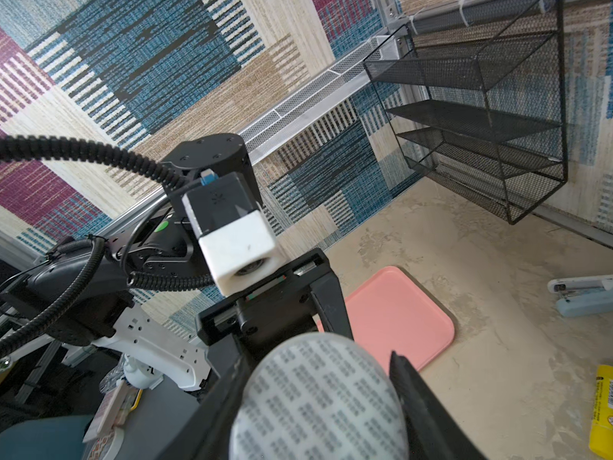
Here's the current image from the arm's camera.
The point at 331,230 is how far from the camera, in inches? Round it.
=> The depth is 34 in.
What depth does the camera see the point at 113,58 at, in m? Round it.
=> Depth: 0.54 m.
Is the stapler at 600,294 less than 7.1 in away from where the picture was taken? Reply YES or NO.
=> NO.
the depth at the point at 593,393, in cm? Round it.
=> Maybe 32 cm.
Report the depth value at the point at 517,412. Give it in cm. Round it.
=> About 35 cm from the camera.
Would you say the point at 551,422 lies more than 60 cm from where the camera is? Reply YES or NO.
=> NO.
